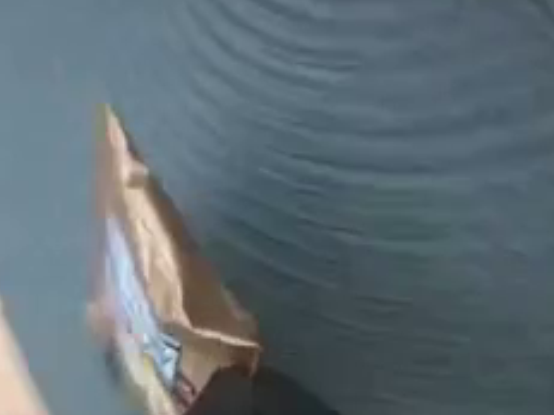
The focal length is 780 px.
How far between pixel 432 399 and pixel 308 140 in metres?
0.050

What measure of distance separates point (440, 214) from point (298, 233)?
29 millimetres

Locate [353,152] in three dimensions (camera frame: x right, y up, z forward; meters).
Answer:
(0.012, 0.009, 0.136)

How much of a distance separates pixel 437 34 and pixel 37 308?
0.443ft

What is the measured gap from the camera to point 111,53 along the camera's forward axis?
7.23 inches

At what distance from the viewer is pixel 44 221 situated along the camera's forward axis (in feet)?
0.676

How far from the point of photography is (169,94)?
0.169 meters

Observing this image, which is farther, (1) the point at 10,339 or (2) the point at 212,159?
(1) the point at 10,339

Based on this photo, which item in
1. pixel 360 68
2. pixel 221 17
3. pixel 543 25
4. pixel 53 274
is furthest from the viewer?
pixel 53 274

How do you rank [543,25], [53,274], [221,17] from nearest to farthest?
[543,25] → [221,17] → [53,274]

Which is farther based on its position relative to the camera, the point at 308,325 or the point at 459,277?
the point at 308,325

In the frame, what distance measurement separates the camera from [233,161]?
155mm

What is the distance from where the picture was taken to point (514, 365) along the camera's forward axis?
0.116 meters

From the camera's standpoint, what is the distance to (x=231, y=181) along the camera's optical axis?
15.6 centimetres

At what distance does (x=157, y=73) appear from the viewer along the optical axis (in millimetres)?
172

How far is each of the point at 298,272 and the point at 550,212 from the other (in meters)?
0.047

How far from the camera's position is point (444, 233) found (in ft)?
0.406

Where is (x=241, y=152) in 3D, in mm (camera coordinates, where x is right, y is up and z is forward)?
(-8, 11, 154)

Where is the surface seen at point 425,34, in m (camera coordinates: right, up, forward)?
(0.022, 0.026, 0.126)

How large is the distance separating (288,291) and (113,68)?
0.241 ft

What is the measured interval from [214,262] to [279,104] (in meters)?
0.035

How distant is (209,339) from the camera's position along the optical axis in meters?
0.110
